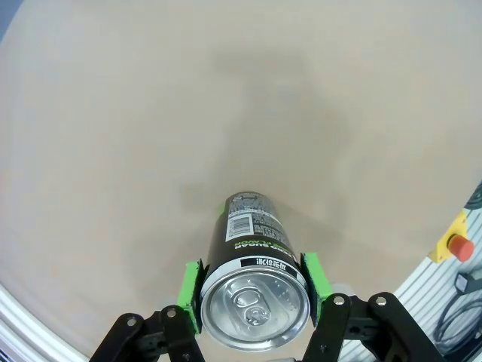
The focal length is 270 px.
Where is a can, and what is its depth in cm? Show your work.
Location: (254, 302)
Edges: (206, 271), (300, 271)
Size in pixels = 300 - 206 = 94 px
Physical size ≈ 4.2 cm
Depth = focal length * physical size / size in pixels = 270 * 4.2 / 94 = 12.1 cm
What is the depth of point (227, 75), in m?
0.227
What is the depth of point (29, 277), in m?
0.289
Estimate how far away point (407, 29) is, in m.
0.210
